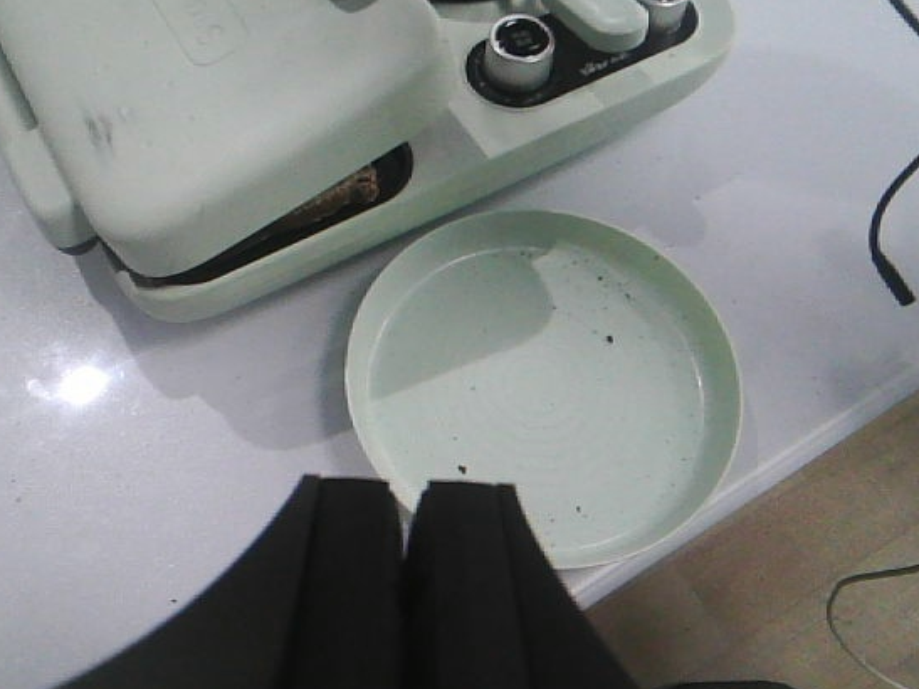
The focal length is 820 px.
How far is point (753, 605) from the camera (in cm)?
115.6
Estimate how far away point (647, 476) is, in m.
0.379
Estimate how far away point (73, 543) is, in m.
0.362
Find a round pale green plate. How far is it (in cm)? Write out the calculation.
Position in the image: (533, 352)
Opposite edges: (359, 308), (732, 454)
Span in the image = √((732 − 359)² + (454 − 308)²) = 401 px
Physical span ≈ 18.5 cm
Depth = focal length × physical span / span in the image = 820 × 18.5 / 401 = 37.8 cm
